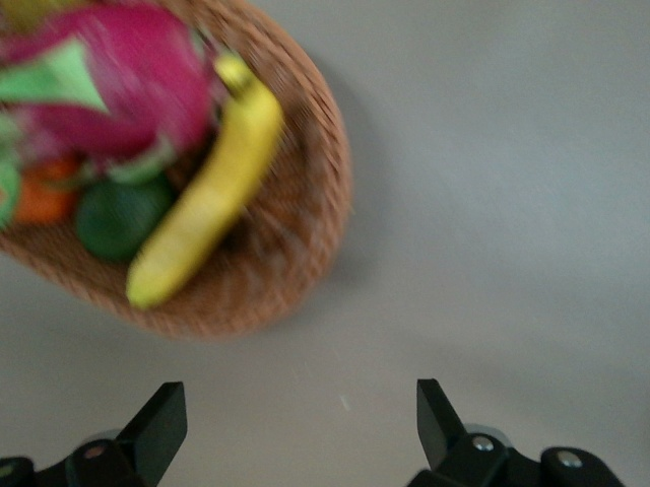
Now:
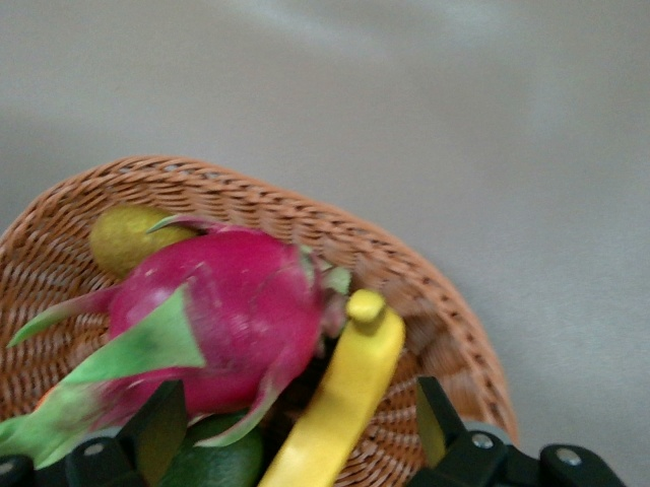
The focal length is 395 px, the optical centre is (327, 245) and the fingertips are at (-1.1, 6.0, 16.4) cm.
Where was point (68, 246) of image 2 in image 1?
out of view
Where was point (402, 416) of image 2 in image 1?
[285, 187]
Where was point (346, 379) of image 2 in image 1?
[229, 143]
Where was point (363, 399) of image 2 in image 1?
[244, 161]
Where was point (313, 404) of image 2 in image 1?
[206, 163]
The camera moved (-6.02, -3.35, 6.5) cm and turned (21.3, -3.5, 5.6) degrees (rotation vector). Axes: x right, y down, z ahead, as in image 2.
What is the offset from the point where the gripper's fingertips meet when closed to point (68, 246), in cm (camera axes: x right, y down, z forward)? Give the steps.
Match in image 1: out of view, so can't triangulate
Estimated depth ≈ 27.2 cm
Right of the camera ≈ -18.1 cm
Down from the camera ≈ 0.1 cm
Offset = (right, down, depth) - fingertips = (-18.1, 0.1, 27.2) - (-1.1, 6.0, 16.4) = (-17.0, -5.9, 10.8) cm
Is that point where the fingertips would close? no
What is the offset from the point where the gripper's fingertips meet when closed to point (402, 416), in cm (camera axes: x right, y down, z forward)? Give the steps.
Match in image 1: (285, 187)
Lens distortion: small
With the camera's turn undone = (285, 187) rotated by (-21.3, 3.5, -5.6) degrees = (311, 339)
Parallax in x = 311 - 402 = -91 px
Pixels from centre = 311 - 327 = -16 px
Depth = (focal length × move right - pixels from centre × move ahead) / parallax = (395 × (-6.02) - (-16) × 6.5) / (-91) = (-2377.9 - (-104)) / (-91) = -2273.9 / (-91) = 25.0 cm
Right of the camera = (x - centre x) × depth / focal length = (402 - 327) × 25.0 / 395 = 4.7 cm
Down from the camera = (y - centre y) × depth / focal length = (416 - 245) × 25.0 / 395 = 10.8 cm
Offset = (right, down, depth) - fingertips = (4.7, 10.8, 25.0) - (-1.1, 6.0, 16.4) = (5.8, 4.8, 8.6) cm
Is that point where the fingertips would close? no
